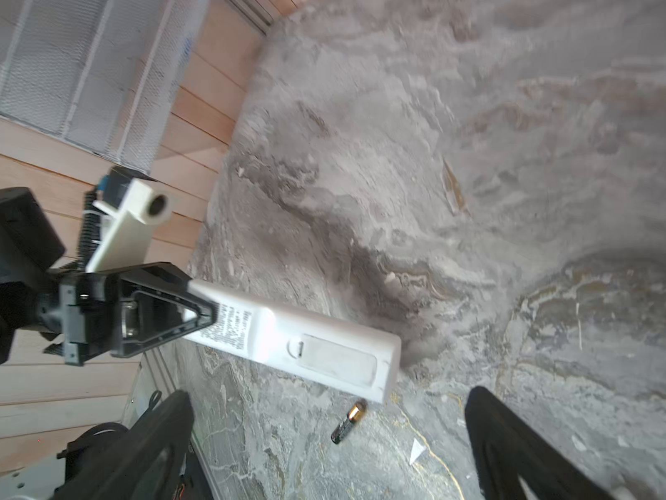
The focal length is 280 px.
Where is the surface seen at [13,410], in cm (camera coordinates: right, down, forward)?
(-62.4, 29.4, 53.2)

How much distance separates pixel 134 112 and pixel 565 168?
548mm

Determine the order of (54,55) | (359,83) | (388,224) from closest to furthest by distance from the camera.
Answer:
1. (388,224)
2. (359,83)
3. (54,55)

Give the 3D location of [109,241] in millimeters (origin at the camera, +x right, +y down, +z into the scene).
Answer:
(-181, -6, 221)

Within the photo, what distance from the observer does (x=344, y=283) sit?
30.5cm

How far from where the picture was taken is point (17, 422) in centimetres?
53.9

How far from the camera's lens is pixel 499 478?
8.2 centimetres

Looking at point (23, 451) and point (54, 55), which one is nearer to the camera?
point (54, 55)

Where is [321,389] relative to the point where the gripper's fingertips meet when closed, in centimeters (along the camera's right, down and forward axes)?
(-1.0, 8.8, 20.0)

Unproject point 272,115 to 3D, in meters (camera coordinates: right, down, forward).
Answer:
(-0.111, -0.227, 0.498)

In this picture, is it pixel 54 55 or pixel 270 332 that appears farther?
pixel 54 55

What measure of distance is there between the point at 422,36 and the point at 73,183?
0.631 m

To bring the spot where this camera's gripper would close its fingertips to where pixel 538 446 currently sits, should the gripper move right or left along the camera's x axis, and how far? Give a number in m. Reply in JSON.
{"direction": "right", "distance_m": 0.053}

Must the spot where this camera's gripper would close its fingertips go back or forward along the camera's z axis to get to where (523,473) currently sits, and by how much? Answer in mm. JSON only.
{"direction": "back", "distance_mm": 24}

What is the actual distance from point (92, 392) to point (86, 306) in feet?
1.964

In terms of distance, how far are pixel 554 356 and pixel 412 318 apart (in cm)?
9.7

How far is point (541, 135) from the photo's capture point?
0.212m

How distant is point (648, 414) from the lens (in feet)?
0.503

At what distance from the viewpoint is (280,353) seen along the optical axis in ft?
0.708

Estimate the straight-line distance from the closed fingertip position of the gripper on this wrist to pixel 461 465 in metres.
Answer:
0.170

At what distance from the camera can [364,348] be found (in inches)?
8.01

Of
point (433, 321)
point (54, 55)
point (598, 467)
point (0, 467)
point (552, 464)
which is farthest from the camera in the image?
point (0, 467)

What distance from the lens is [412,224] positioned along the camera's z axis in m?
0.267

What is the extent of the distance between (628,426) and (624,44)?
22.5 centimetres

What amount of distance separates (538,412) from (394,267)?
0.139 meters

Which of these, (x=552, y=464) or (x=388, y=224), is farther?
(x=388, y=224)

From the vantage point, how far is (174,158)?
60.3 cm
